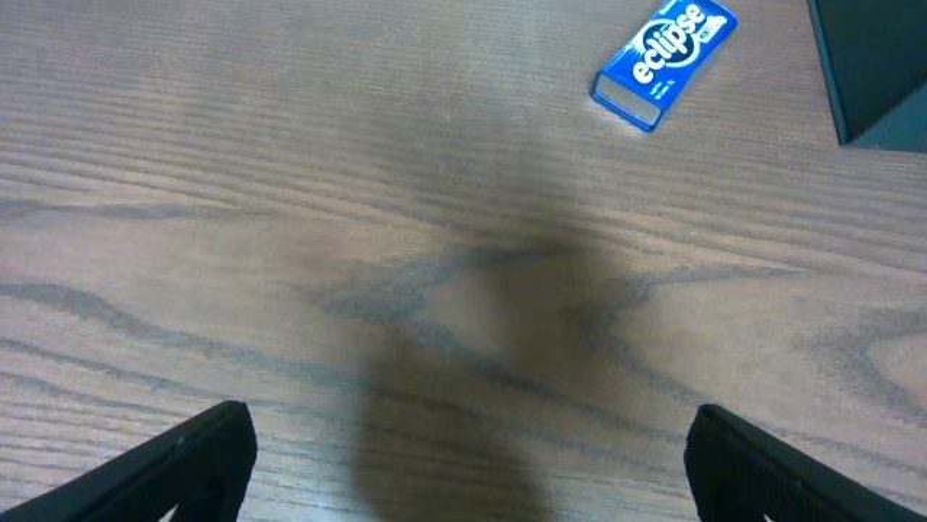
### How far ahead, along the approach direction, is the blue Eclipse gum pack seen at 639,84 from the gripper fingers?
17.0 cm or so.

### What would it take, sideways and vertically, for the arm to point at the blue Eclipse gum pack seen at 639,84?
Move 8.3 cm right and 5.0 cm up.

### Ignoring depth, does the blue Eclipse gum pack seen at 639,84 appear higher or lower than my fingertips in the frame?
The blue Eclipse gum pack seen at 639,84 is higher in the frame.

